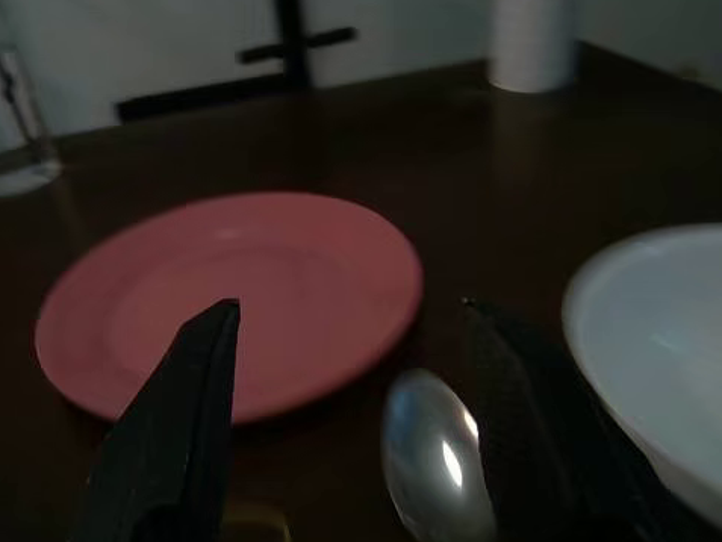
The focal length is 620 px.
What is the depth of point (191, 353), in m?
0.084
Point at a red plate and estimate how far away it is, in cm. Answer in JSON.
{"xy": [324, 276], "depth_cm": 34.9}
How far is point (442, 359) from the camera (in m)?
0.271
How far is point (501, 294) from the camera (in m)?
0.309
